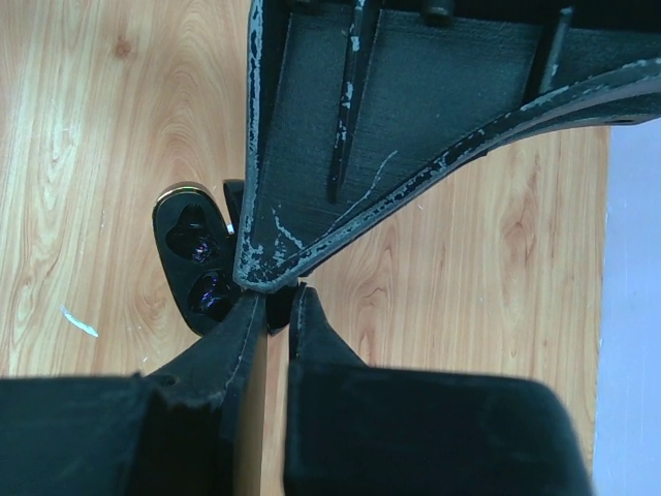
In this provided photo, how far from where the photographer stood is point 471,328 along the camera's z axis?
48.7 cm

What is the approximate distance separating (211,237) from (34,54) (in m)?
0.27

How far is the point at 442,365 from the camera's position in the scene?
0.47 m

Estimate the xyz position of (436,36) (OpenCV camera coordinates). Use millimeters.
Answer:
(22, -45, 96)

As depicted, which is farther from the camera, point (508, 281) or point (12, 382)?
point (508, 281)

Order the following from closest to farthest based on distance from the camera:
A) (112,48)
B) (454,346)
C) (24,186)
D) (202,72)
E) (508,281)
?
(24,186), (112,48), (202,72), (454,346), (508,281)

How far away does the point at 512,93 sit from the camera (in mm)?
94

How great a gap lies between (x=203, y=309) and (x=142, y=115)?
0.25 m

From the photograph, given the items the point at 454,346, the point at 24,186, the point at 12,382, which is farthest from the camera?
the point at 454,346

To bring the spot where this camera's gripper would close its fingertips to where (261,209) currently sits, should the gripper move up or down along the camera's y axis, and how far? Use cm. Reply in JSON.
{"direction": "up", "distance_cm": 2.7}

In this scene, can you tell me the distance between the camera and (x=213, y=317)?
0.15 metres

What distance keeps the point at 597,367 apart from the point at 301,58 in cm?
62.0

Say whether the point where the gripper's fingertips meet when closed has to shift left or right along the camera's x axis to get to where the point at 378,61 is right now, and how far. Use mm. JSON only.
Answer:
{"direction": "right", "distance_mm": 30}

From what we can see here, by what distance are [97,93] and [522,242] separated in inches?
18.03

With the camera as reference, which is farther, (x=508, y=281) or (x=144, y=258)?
(x=508, y=281)

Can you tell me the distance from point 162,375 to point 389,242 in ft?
1.23

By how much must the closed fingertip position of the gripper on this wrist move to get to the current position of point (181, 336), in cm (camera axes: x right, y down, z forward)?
(-10.0, 5.3, 19.4)

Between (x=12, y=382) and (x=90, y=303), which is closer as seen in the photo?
(x=12, y=382)

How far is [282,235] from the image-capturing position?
0.12 metres

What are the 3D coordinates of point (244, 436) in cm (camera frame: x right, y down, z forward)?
(-1.4, 3.0, 7.0)

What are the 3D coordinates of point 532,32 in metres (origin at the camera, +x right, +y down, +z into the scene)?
(0.040, -0.043, 0.090)

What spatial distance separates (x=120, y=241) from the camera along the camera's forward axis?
0.32 m

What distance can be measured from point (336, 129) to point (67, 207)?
0.28 metres

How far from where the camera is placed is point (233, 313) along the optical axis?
0.379ft

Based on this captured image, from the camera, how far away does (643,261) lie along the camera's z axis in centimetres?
55.6

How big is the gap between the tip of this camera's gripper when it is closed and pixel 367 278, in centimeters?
28.3

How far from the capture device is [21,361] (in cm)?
29.0
